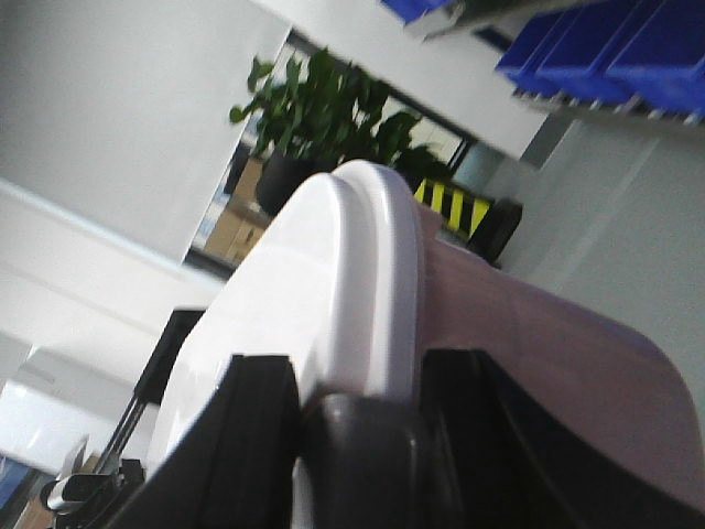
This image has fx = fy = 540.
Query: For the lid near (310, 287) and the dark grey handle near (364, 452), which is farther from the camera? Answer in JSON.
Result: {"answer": "lid"}
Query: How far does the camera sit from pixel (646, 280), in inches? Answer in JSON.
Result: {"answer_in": 61.2}
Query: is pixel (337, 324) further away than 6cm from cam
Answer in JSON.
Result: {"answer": true}
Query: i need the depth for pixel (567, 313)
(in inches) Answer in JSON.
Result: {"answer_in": 6.4}
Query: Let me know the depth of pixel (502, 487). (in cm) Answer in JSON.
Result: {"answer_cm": 7.9}
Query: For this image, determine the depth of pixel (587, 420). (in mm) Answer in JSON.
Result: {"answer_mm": 141}
